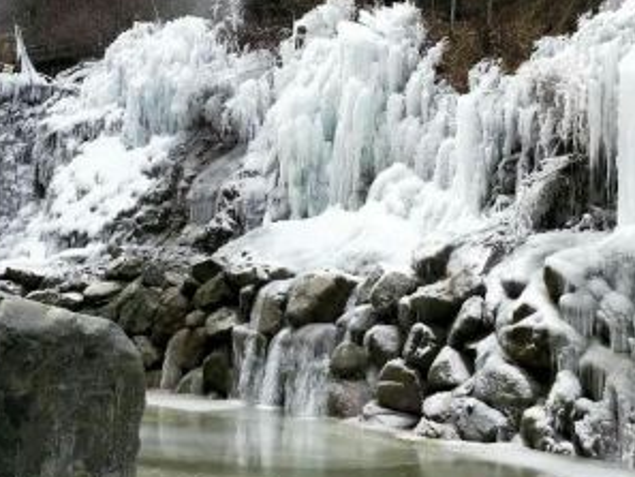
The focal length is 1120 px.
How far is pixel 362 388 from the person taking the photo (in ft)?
33.8

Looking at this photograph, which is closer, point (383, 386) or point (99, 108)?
point (383, 386)

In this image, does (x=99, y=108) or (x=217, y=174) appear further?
(x=99, y=108)

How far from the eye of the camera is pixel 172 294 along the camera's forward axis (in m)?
13.1

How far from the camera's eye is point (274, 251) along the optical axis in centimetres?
1313

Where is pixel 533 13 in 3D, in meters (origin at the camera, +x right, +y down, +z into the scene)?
(3.07, -3.19, 15.69)

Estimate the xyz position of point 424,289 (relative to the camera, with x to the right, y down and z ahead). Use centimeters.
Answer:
(96, 45, 1014)

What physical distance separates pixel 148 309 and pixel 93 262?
2.54 metres

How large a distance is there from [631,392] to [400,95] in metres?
6.54

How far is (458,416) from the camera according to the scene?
29.7 feet

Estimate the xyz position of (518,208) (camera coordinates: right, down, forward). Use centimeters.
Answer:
(197, -30, 1100)

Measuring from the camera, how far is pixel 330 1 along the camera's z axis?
17.7 m

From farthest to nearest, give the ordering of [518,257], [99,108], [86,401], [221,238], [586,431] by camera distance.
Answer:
[99,108]
[221,238]
[518,257]
[586,431]
[86,401]

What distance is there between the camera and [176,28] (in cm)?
1932

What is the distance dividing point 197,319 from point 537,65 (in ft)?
15.3

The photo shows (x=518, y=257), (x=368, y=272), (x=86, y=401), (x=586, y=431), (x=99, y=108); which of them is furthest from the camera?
(x=99, y=108)

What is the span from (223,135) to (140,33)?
4461 millimetres

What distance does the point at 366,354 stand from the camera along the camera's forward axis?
1037 cm

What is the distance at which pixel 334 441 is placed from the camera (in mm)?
8589

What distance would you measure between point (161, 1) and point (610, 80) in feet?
63.8

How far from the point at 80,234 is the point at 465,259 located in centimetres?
833

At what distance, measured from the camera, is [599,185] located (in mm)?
11101

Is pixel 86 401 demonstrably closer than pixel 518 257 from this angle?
Yes
